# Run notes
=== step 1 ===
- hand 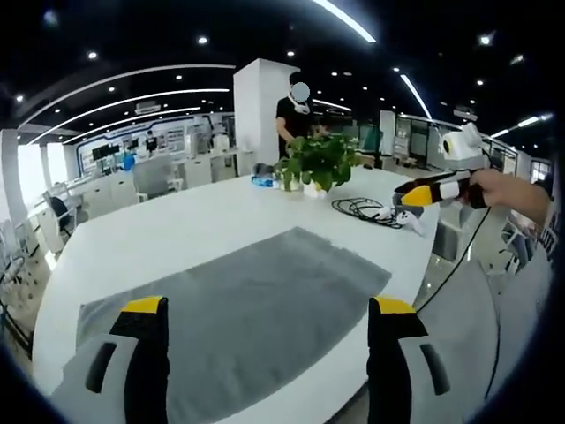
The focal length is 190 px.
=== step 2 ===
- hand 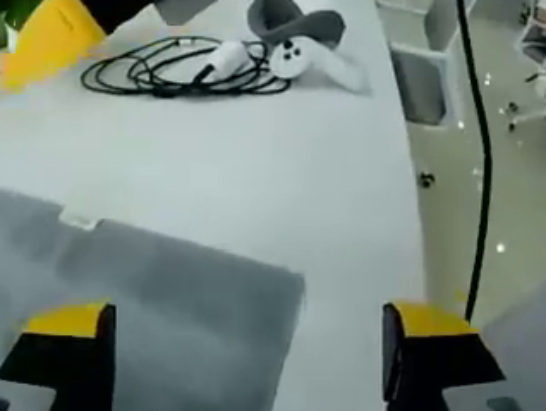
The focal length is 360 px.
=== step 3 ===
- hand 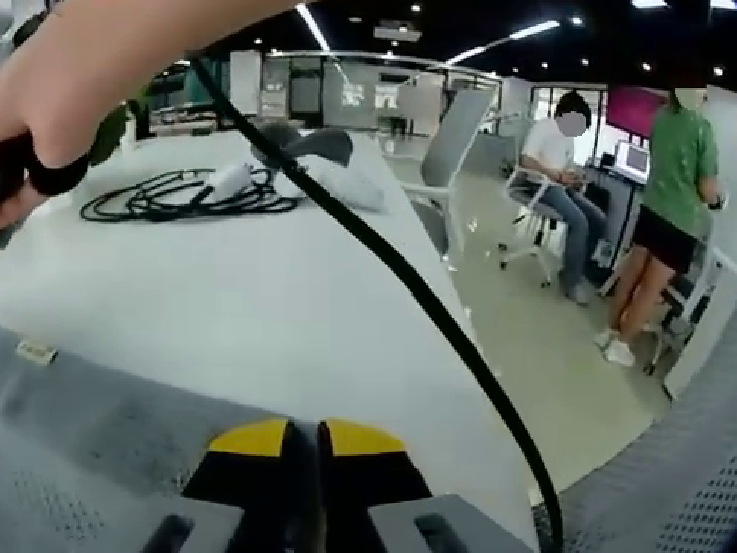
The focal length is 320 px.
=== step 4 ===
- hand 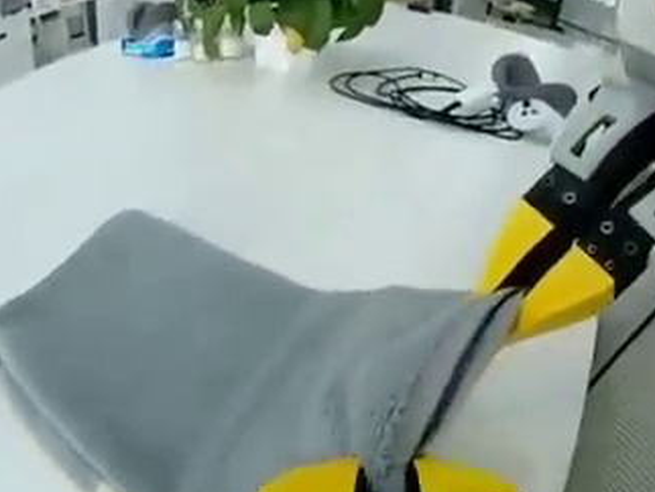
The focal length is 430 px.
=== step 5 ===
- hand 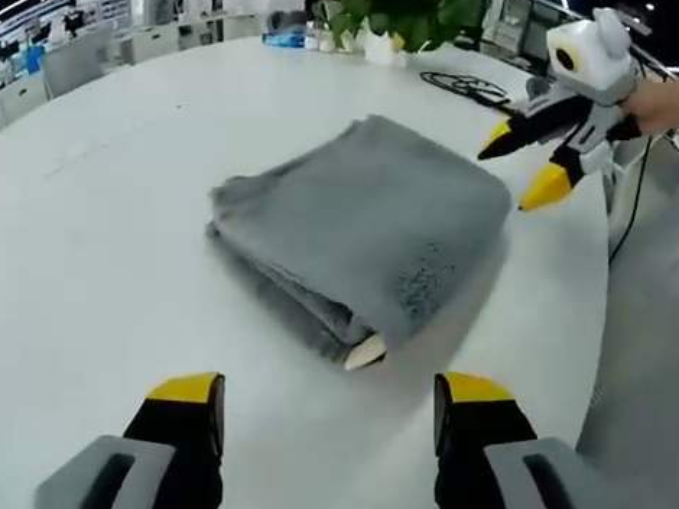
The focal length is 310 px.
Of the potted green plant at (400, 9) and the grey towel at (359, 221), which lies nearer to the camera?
The grey towel.
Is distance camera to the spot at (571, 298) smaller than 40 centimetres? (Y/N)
Y.
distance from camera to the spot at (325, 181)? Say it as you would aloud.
Twenty-two centimetres.
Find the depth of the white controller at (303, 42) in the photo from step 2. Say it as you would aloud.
Forty-four centimetres.
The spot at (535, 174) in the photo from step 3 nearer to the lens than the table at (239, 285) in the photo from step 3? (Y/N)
N.
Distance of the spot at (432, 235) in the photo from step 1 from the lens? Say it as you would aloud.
Fifty-two centimetres.
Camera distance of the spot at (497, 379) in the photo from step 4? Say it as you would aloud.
Twenty-seven centimetres.
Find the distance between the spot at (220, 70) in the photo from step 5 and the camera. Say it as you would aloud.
Fifty-five centimetres.
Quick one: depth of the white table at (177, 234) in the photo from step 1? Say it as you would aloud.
Fifty-eight centimetres.
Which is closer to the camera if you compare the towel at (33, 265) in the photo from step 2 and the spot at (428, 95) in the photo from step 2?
The towel at (33, 265) in the photo from step 2.
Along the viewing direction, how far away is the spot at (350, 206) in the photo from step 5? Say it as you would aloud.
Twenty centimetres.
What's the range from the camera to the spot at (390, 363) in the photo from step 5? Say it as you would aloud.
Sixteen centimetres.
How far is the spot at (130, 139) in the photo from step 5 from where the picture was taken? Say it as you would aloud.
Thirty-two centimetres.
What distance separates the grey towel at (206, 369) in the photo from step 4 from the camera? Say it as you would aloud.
Twenty-five centimetres.
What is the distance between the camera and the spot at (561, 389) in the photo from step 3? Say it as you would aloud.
One hundred twenty-three centimetres.
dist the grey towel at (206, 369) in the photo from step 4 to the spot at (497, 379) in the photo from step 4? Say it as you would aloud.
Nineteen centimetres.
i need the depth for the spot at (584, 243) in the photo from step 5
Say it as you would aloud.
Twenty-six centimetres.
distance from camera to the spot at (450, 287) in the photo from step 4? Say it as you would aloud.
Thirty-three centimetres.
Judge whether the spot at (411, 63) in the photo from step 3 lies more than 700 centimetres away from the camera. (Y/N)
N.
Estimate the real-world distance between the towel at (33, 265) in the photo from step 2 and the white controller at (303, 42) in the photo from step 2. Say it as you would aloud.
Forty centimetres.
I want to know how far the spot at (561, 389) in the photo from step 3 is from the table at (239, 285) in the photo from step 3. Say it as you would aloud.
One hundred fifty-one centimetres.
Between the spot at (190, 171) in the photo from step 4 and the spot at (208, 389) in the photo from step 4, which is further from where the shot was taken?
The spot at (190, 171) in the photo from step 4.
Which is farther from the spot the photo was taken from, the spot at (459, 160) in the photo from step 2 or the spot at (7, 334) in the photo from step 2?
The spot at (459, 160) in the photo from step 2.
